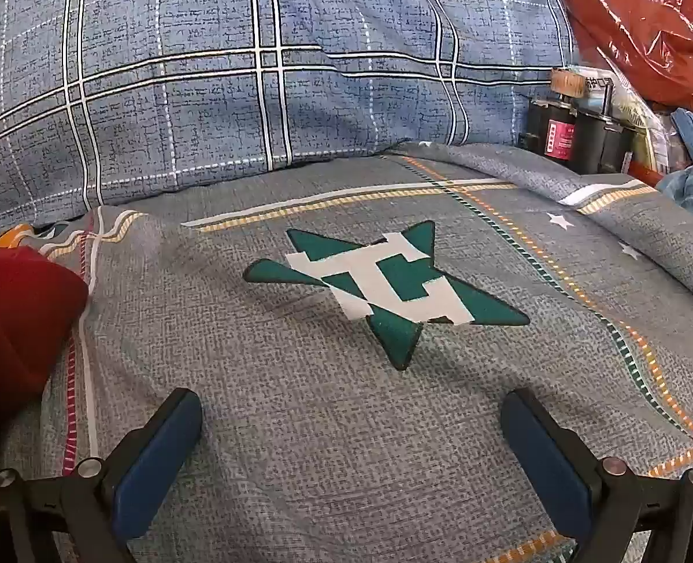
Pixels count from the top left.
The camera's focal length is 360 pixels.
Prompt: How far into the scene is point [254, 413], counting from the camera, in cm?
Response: 10.7 centimetres

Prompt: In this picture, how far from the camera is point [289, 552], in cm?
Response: 7.8 centimetres

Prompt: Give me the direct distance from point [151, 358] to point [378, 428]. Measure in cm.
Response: 8.7 centimetres

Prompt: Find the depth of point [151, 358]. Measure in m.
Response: 0.119 metres

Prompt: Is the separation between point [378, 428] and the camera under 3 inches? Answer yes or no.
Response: No

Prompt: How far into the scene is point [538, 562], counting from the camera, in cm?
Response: 6.9 centimetres

